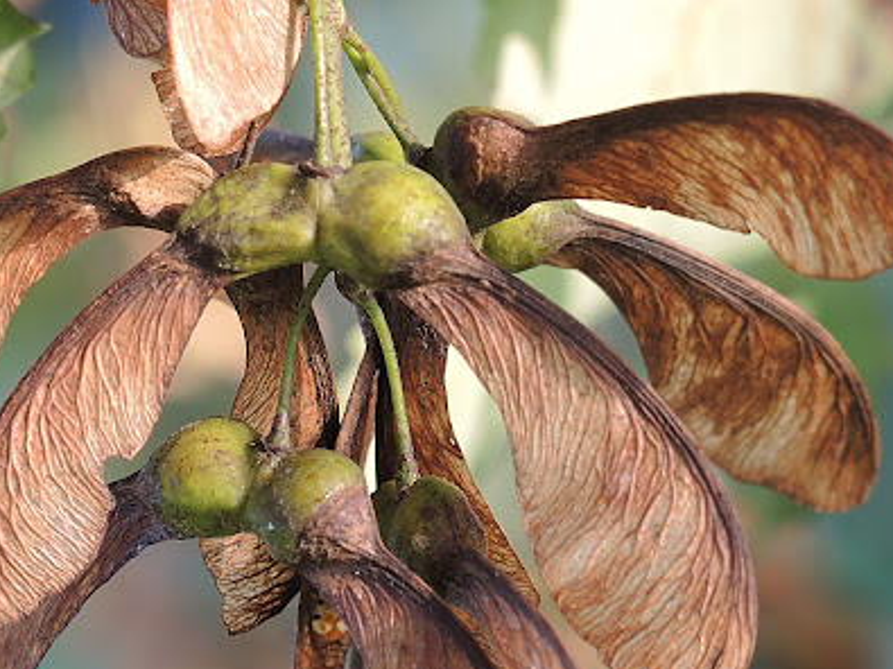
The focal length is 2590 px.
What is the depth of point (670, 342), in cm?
15.5
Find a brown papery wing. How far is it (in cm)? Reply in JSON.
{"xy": [607, 493], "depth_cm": 13.6}
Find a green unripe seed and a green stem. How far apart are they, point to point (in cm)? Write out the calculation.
Green unripe seed: pixel (385, 222), depth ≈ 13.4 cm
Green stem: pixel (394, 389), depth ≈ 14.2 cm
Gap across the image ≈ 0.9 cm
Depth gap = 14.2 - 13.4 = 0.8 cm
Total distance = √(gap across the image² + depth gap²) = √(0.9² + 0.8²) = 1.2 cm
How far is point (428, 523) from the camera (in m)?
0.141
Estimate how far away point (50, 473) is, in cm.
13.5
